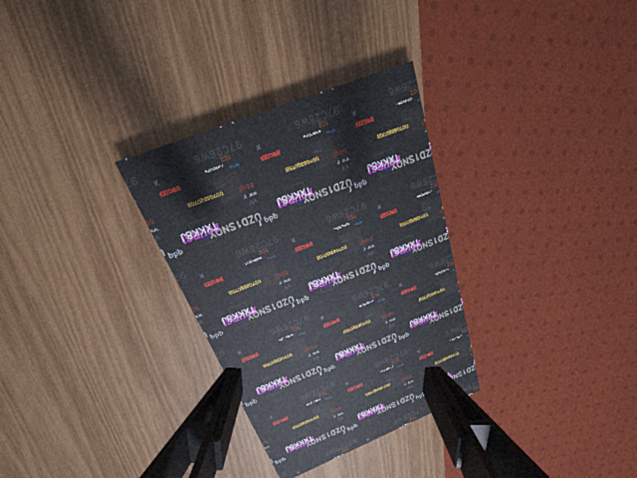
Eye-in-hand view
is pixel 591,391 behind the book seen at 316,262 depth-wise yes
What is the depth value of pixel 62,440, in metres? approx. 0.208 metres
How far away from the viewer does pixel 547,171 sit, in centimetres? approx. 23.4 centimetres
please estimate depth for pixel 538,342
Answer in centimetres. approx. 27.6 centimetres
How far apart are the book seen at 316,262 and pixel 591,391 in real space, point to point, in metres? approx. 0.292 metres
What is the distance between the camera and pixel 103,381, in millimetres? approx. 204 millimetres
